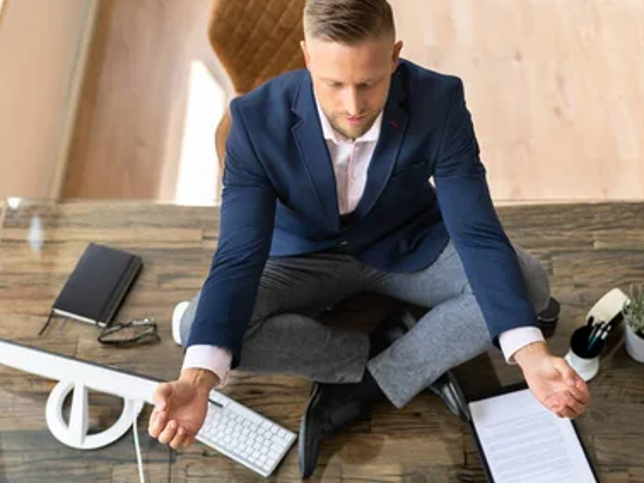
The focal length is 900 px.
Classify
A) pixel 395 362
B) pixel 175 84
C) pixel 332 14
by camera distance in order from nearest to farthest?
pixel 332 14, pixel 395 362, pixel 175 84

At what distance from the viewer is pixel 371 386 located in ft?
6.05

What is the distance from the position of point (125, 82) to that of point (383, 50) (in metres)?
1.90

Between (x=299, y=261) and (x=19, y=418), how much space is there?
656mm

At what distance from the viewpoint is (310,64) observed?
5.07 feet

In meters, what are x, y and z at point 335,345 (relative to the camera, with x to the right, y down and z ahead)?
(0.03, 0.21, 1.83)

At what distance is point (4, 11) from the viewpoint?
98.9 inches

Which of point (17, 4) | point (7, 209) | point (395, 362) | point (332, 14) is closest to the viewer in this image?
point (332, 14)

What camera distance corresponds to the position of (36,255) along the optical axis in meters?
2.10

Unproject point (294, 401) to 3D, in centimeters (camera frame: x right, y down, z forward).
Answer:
(-6, 33, 186)

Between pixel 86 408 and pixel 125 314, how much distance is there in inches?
10.3

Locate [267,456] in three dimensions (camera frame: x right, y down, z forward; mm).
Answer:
(-107, 421, 1773)

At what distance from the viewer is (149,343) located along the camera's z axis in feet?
6.42

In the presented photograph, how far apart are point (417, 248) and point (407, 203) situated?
4.0 inches

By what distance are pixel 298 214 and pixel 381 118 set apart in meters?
0.28

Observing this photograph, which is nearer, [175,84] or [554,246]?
[554,246]

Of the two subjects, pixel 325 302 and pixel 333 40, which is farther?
pixel 325 302

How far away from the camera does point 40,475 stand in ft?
5.83

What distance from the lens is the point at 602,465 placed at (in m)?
1.73

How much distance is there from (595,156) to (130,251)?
1.61m

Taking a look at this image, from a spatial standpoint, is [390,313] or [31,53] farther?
[31,53]

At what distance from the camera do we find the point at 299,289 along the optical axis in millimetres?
1908

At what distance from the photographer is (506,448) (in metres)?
1.76
